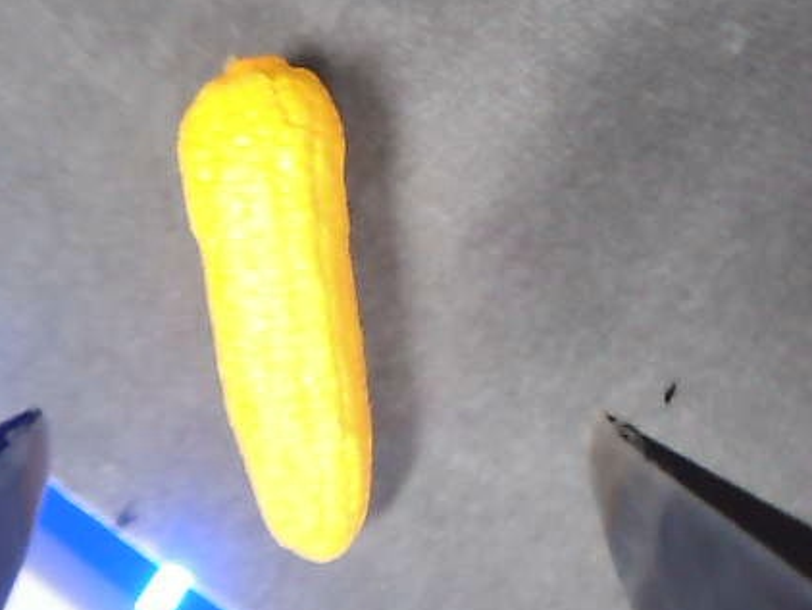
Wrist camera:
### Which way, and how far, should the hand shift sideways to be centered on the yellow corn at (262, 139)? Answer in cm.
1.8 centimeters left

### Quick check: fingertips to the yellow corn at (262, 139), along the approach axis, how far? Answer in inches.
3.9 inches

